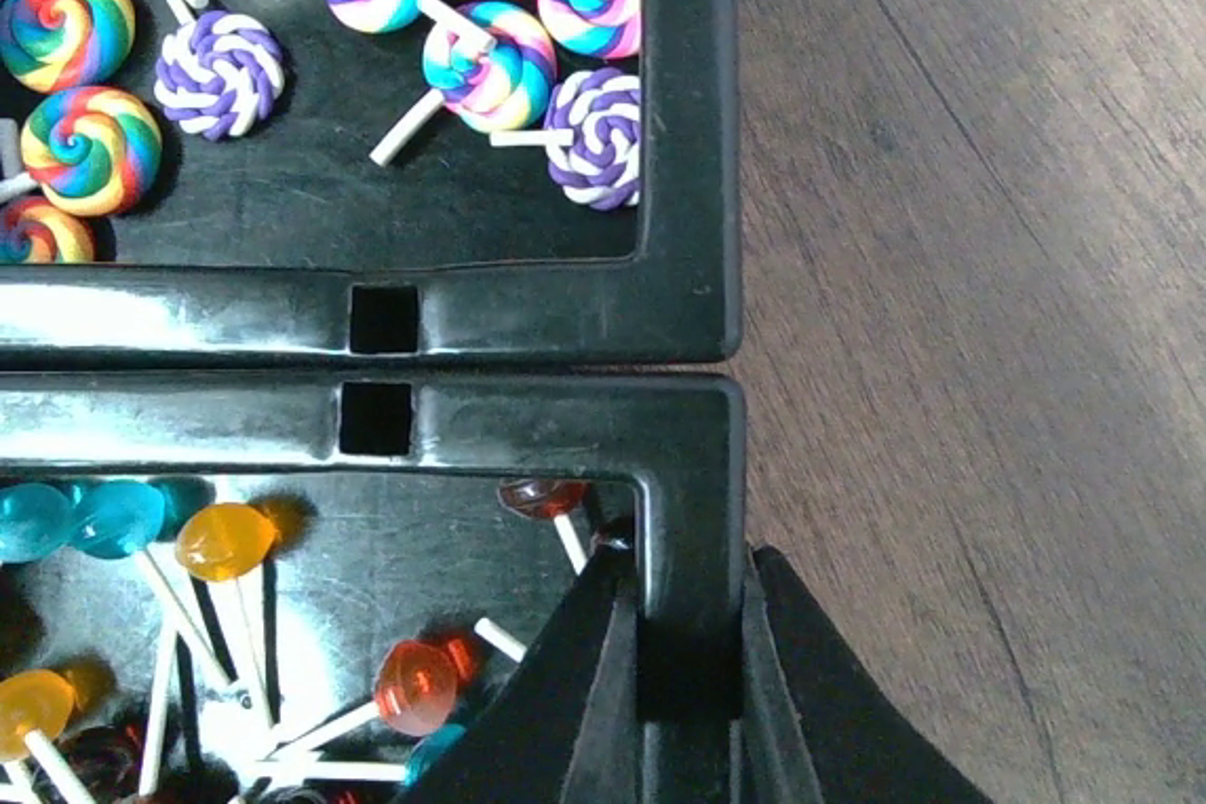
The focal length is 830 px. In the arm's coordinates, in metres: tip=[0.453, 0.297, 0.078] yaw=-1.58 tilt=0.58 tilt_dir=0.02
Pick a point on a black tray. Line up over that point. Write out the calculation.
Black tray: at (283, 250)
Spot straight below the gripper: (684, 594)
Offset right in the picture ≈ -0.081 m
Offset up in the picture ≈ 0.053 m
Picture right, in the arm's axes = (cos(yaw), sin(yaw)) = (cos(-1.58), sin(-1.58)) = (-0.009, -1.000)
Picture up, in the arm's axes = (-sin(yaw), cos(yaw)) = (1.000, -0.009)
Move = offset right × picture right + offset up × picture up = -0.081 × (-0.009, -1.000) + 0.053 × (1.000, -0.009) = (0.054, 0.081) m
Target = tip + move = (0.453, 0.297) + (0.054, 0.081) = (0.507, 0.378) m
Distance to move = √(0.054² + 0.081²) = 0.097 m
Lined up before moving (within 0.02 m)? 0.097 ≥ 0.02, so no
